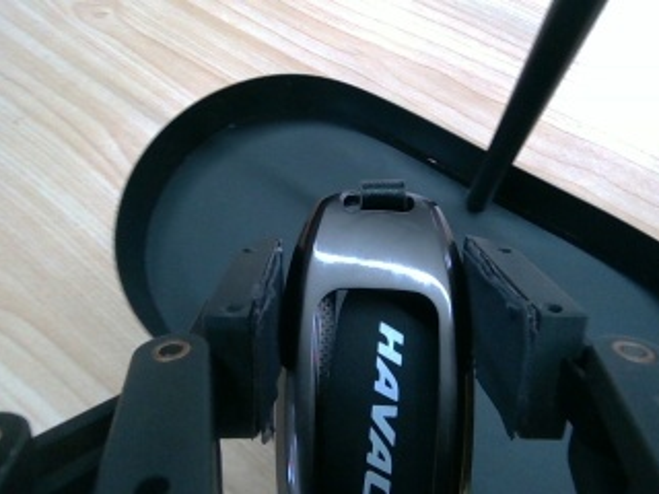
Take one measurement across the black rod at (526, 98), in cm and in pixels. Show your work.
Physical size ≈ 1.1 cm
Endpoints: (513, 91), (543, 108)
Size in the image = √((543 - 513)² + (108 - 91)²) = 34 px
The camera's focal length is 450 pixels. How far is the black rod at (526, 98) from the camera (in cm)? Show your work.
Depth = focal length × physical size / size in the image = 450 × 1.1 / 34 = 14.6 cm
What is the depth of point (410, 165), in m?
0.238
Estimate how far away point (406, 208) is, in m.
0.105
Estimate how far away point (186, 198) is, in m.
0.244
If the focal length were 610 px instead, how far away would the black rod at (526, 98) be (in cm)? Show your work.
Depth = focal length × physical size / size in the image = 610 × 1.1 / 34 = 19.7 cm
